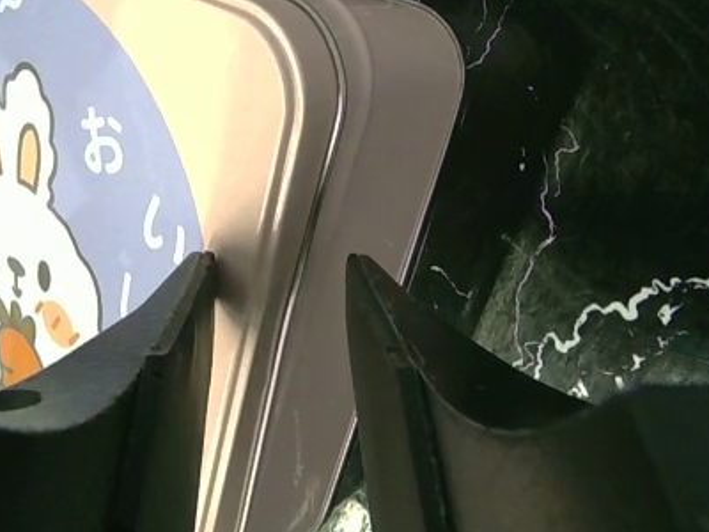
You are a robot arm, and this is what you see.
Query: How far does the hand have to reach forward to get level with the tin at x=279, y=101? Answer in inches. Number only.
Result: 0.4
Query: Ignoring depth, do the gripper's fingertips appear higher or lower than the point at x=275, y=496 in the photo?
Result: Higher
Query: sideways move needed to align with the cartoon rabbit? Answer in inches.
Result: left by 3.0
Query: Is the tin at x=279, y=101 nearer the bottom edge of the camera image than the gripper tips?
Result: No
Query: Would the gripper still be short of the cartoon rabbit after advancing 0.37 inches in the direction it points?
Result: Yes
